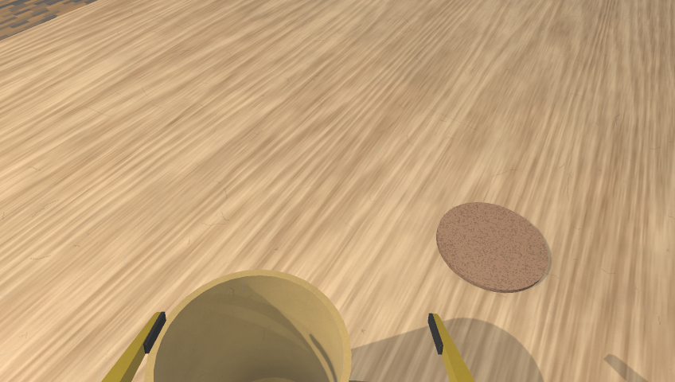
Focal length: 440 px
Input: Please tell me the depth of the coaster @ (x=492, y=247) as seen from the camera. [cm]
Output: 34.4 cm.
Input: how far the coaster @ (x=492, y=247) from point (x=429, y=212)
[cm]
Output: 5.7 cm.
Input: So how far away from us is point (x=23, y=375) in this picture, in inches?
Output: 10.4 in.
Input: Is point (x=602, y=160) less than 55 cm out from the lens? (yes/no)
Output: Yes.
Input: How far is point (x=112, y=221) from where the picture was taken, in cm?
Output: 34.8 cm.
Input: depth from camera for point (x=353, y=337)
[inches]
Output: 11.5 in.
